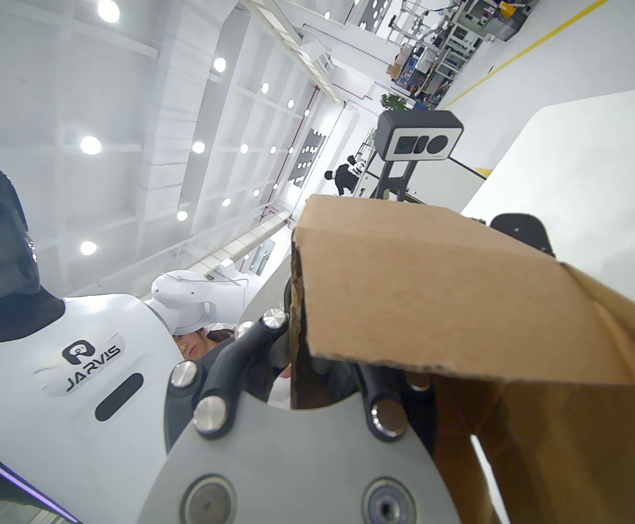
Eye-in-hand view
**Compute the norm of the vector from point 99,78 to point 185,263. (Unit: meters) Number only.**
3.44

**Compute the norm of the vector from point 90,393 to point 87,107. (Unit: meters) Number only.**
3.99

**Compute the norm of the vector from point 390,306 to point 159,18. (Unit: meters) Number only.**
4.68

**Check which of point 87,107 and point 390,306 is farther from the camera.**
point 87,107

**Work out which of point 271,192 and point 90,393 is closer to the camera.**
point 90,393

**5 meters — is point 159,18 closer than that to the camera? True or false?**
True

